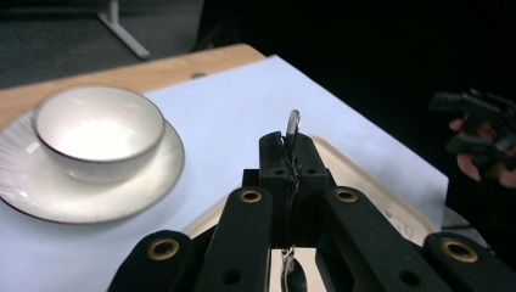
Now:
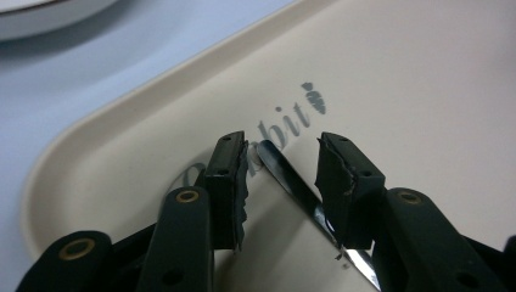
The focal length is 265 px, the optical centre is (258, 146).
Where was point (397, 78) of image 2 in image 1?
hidden
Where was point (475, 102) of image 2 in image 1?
hidden
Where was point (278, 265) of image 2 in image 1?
out of view
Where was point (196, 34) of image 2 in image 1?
[192, 204]
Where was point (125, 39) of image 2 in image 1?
[160, 208]
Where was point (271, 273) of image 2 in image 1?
out of view
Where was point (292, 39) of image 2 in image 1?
hidden
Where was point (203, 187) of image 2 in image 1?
on the gripper
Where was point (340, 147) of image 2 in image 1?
on the gripper
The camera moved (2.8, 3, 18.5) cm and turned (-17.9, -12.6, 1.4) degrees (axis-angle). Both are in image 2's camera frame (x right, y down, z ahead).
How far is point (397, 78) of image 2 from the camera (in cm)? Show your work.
Match in image 1: hidden, so can't triangulate
Depth ≈ 15.3 cm
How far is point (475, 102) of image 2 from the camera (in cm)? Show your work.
Match in image 1: hidden, so can't triangulate
Depth ≈ 15.5 cm
